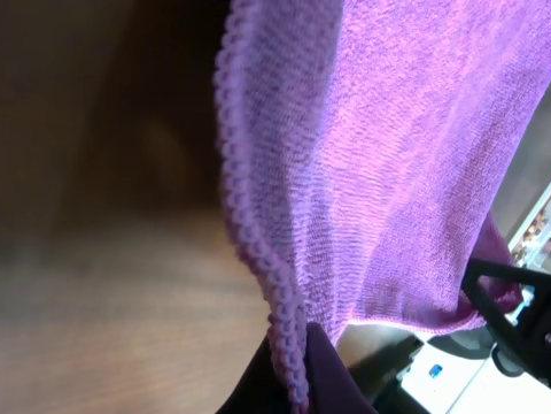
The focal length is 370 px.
<question>Find how much deeper point (x=326, y=50) is than point (x=189, y=21) in this image. In centimeters, please.</question>
<answer>2.3</answer>
<question>So which is further, point (x=41, y=354) or point (x=204, y=289)?</question>
<answer>point (x=204, y=289)</answer>
<question>What distance separates point (x=262, y=38) from the camera (centimeters)?</question>
<answer>8.0</answer>
